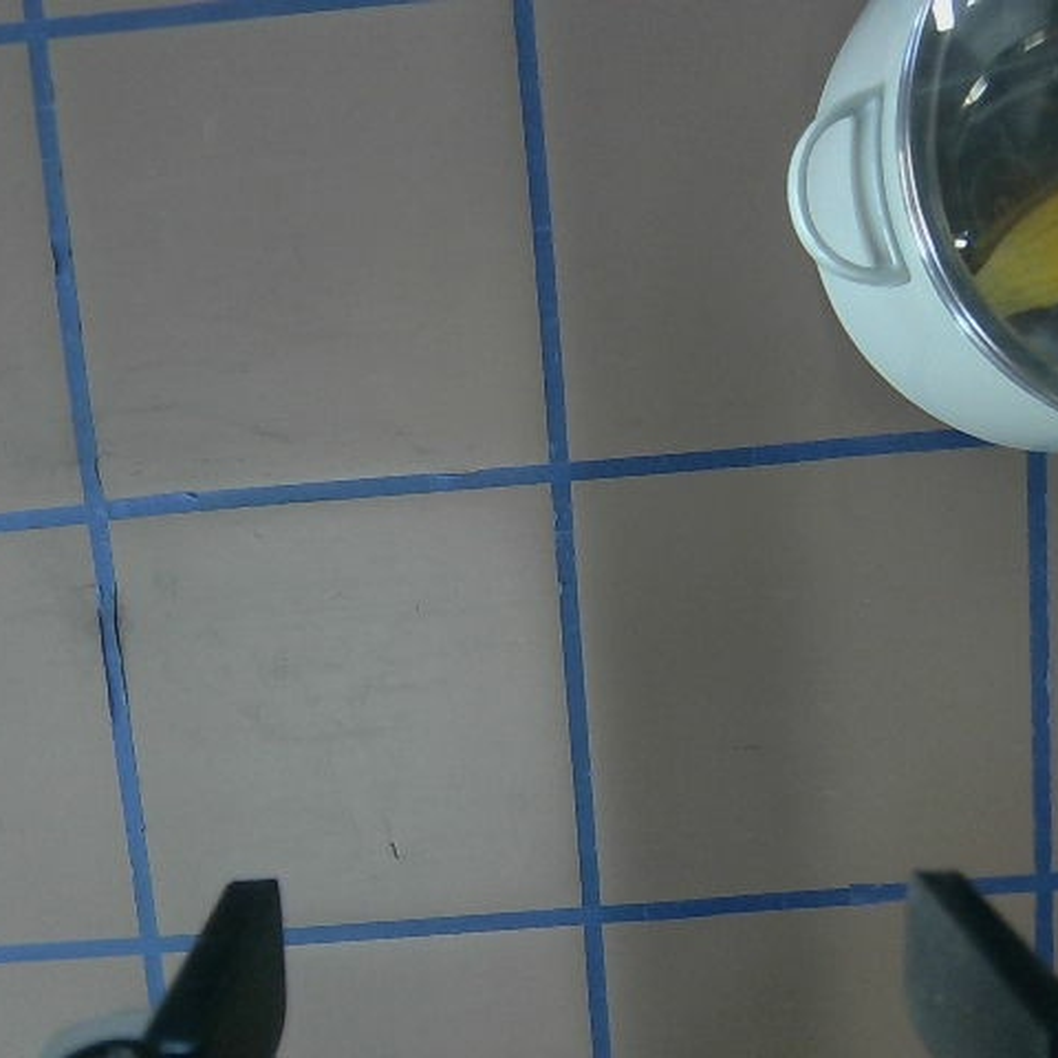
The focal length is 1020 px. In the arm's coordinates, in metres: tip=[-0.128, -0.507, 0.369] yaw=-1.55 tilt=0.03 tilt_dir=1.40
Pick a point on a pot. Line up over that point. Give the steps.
Pot: at (942, 378)
Spot straight below the gripper: (551, 573)
Error right in the image: about 0.163 m
Error up in the image: about 0.094 m
Image right, in the arm's axes = (cos(yaw), sin(yaw)) = (cos(-1.55), sin(-1.55)) = (0.021, -1.000)
Image up, in the arm's axes = (-sin(yaw), cos(yaw)) = (1.000, 0.021)
Move = error right * image right + error up * image up = 0.163 * (0.021, -1.000) + 0.094 * (1.000, 0.021) = (0.097, -0.161) m
Target = tip + move = (-0.128, -0.507) + (0.097, -0.161) = (-0.031, -0.668) m
Distance to move = sqrt(0.097^2 + (-0.161)^2) = 0.188 m
Already lined up (within 0.02 m)? 0.188 >= 0.02, so no
